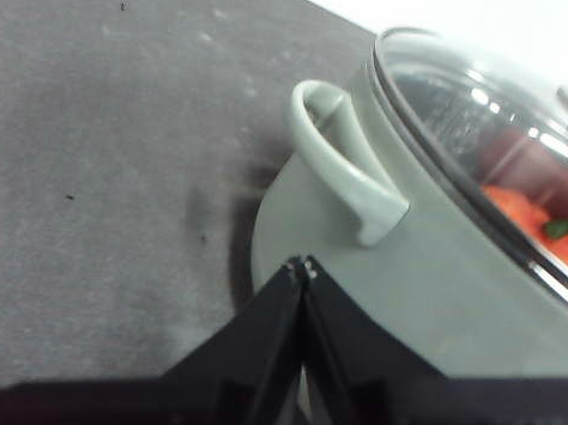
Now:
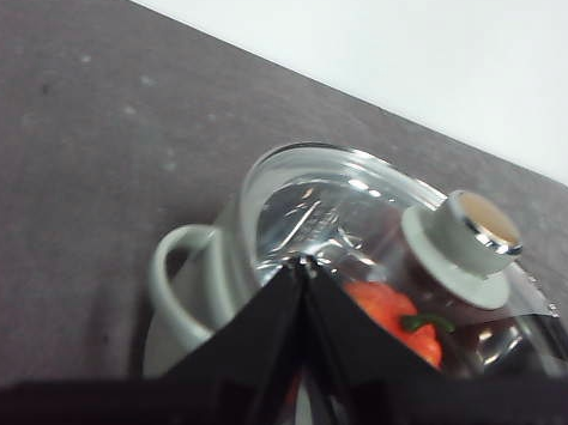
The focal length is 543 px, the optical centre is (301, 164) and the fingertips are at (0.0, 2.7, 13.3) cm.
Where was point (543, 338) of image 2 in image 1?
out of view
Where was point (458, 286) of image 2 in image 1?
out of view
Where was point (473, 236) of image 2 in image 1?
out of view
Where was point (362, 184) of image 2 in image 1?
[481, 96]
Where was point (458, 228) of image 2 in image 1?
out of view
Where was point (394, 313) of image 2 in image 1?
[533, 219]
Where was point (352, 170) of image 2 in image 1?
[471, 77]
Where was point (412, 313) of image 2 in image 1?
[550, 222]
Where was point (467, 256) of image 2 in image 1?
out of view
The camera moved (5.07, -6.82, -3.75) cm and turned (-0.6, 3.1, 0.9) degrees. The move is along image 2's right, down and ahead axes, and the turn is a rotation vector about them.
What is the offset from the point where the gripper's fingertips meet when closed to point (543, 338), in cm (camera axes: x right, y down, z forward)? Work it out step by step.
Same point in image 1: out of view, so can't triangulate
Depth ≈ 34.1 cm
Right of the camera ≈ 15.1 cm
Down from the camera ≈ 10.8 cm
Offset = (right, down, depth) - fingertips = (15.1, 10.8, 34.1) - (0.0, 2.7, 13.3) = (15.1, 8.1, 20.8) cm
Between the fingers? no
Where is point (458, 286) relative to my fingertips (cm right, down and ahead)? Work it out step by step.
Same point in image 1: out of view, so can't triangulate
Depth ≈ 26.9 cm
Right of the camera = (x - centre x) · depth / focal length = (458 - 301) · 26.9 / 543 = 7.8 cm
Down from the camera = (y - centre y) · depth / focal length = (286 - 164) · 26.9 / 543 = 6.0 cm
Offset = (right, down, depth) - fingertips = (7.8, 6.0, 26.9) - (0.0, 2.7, 13.3) = (7.8, 3.3, 13.6) cm
Between the fingers? no
